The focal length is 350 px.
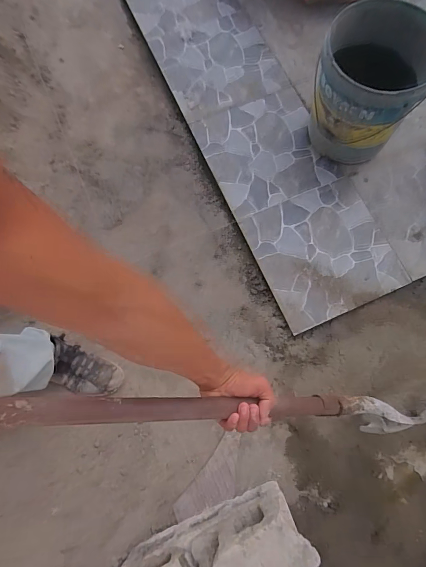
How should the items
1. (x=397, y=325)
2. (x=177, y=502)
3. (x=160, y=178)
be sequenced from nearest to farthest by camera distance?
(x=177, y=502), (x=397, y=325), (x=160, y=178)

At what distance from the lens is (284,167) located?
1.152 m

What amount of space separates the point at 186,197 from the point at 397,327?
2.495 feet

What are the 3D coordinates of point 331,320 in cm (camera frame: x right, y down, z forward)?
(34.5, 11.0, 100.8)

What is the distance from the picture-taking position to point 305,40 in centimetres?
134.6

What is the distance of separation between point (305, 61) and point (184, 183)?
71.3 cm

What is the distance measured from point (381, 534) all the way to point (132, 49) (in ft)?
5.895

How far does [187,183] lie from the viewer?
1158 mm

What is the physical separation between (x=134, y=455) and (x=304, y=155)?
3.394ft

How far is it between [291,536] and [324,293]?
605 mm

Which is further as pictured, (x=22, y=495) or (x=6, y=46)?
(x=6, y=46)

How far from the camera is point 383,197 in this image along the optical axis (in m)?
1.125

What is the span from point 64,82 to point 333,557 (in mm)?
1750

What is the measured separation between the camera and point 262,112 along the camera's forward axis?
1.230m

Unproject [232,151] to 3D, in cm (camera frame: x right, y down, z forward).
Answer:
(6.7, -44.1, 118.5)

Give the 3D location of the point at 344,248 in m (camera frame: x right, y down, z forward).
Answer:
(0.402, -0.104, 1.059)

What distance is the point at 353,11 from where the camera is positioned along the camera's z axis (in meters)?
0.920

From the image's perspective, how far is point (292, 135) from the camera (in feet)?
3.966

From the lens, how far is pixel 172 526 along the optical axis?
85.7 centimetres

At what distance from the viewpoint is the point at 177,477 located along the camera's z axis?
89.7 cm

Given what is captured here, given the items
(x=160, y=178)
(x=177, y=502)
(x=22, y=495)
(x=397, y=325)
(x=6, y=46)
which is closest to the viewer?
(x=22, y=495)

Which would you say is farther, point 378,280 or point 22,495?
point 378,280

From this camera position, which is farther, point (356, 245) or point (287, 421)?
point (356, 245)
